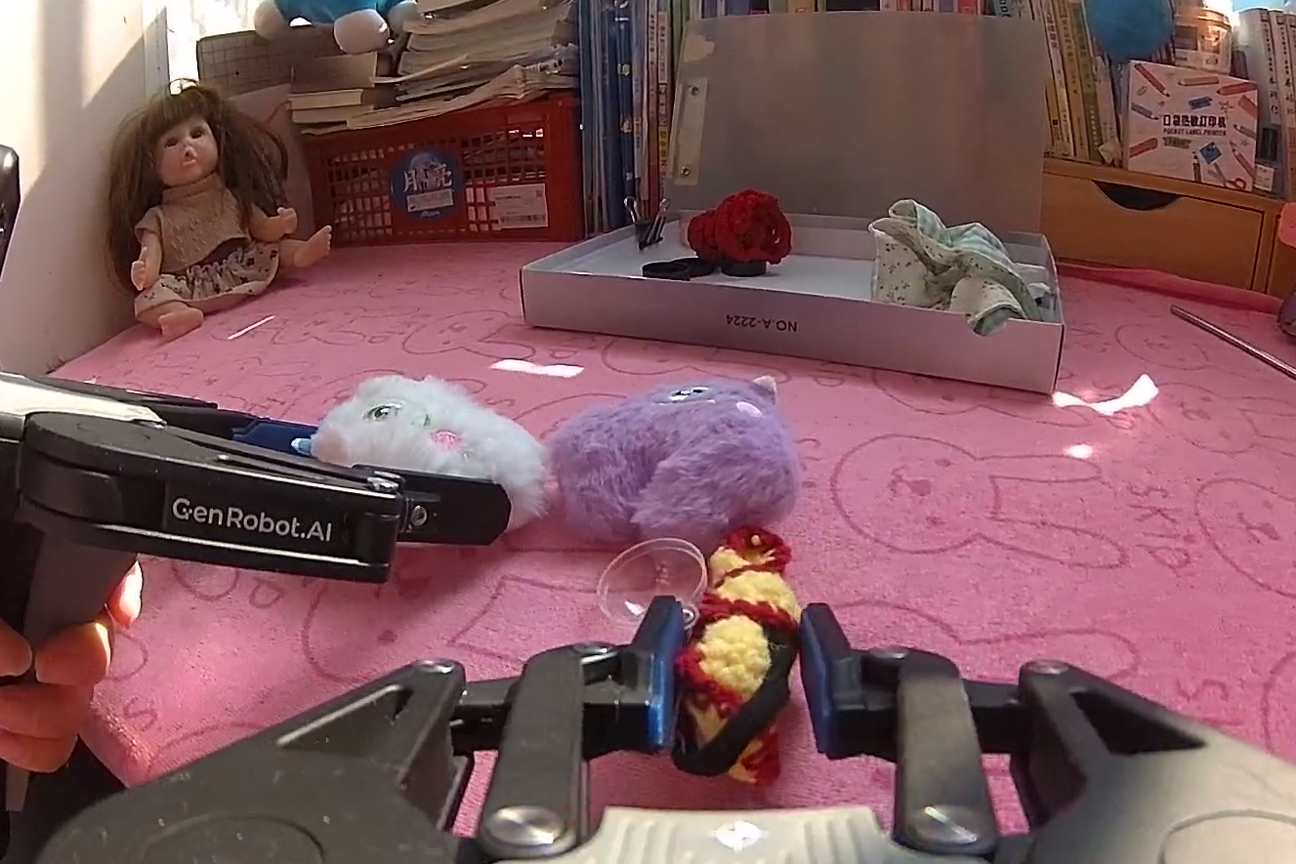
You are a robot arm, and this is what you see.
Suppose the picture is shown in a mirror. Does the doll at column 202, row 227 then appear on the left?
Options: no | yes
no
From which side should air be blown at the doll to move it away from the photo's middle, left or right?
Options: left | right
right
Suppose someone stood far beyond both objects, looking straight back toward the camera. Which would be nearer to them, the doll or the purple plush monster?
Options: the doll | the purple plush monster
the doll
